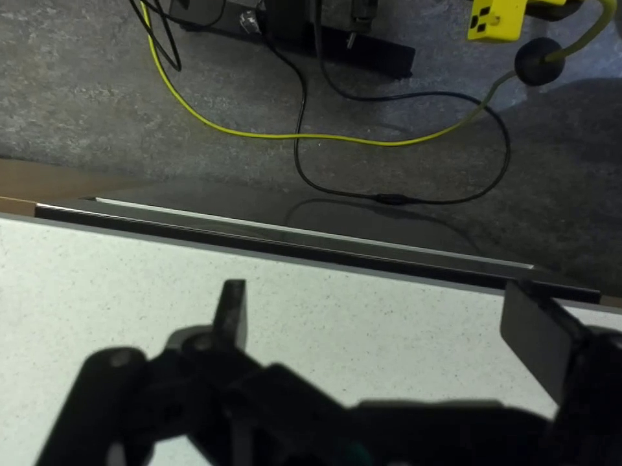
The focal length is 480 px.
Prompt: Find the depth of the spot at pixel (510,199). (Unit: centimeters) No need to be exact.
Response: 136 centimeters

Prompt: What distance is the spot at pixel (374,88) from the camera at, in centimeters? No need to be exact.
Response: 129 centimeters

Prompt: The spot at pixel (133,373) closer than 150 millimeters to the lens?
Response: yes

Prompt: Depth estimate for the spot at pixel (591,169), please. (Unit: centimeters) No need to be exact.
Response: 135 centimeters

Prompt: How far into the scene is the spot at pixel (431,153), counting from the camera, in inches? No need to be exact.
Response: 52 inches

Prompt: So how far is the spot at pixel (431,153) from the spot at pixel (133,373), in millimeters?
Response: 1307 millimeters

